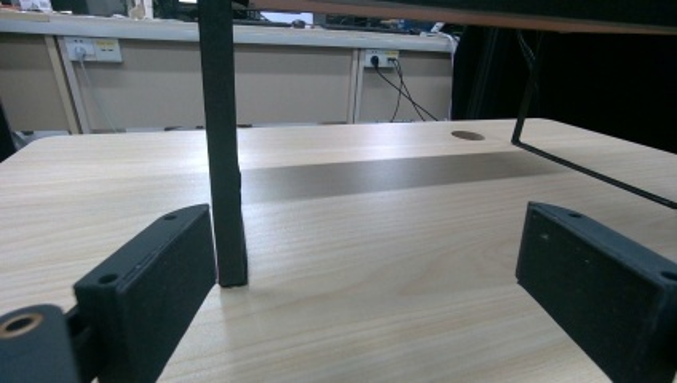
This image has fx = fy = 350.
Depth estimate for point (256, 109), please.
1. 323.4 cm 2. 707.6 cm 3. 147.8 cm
3
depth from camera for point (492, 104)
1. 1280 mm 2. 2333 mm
1
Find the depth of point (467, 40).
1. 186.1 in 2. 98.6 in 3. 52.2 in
3
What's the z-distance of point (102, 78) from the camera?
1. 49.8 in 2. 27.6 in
1
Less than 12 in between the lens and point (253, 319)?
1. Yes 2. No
1
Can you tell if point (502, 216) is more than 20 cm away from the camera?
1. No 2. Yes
2
